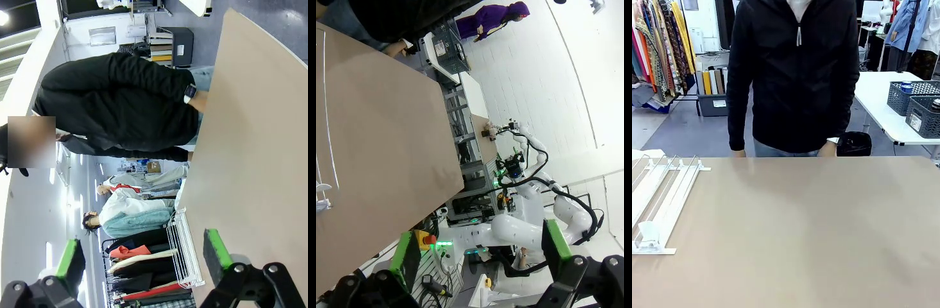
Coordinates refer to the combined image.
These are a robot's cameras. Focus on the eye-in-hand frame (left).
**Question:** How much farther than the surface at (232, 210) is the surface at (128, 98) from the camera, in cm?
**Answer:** 22.9 cm

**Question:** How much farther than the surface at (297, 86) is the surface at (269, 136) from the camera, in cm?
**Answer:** 10.7 cm

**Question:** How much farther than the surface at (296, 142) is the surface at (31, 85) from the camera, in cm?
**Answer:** 241.3 cm

